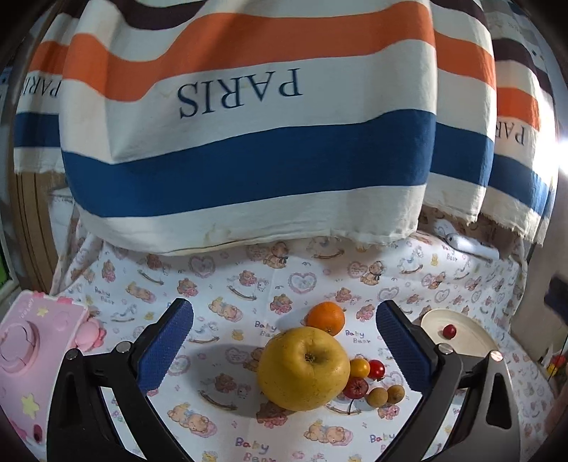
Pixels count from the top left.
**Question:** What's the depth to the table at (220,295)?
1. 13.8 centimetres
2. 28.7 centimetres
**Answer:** 2

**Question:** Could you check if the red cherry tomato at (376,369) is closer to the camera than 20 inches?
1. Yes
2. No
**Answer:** 1

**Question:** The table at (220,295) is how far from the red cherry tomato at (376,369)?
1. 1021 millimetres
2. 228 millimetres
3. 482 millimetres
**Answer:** 2

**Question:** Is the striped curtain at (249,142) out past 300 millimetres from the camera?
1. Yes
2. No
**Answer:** 2

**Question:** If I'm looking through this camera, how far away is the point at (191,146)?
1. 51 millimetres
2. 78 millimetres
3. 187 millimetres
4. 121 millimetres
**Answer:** 3

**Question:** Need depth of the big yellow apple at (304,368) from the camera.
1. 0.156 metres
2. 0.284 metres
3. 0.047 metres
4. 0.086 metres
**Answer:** 1

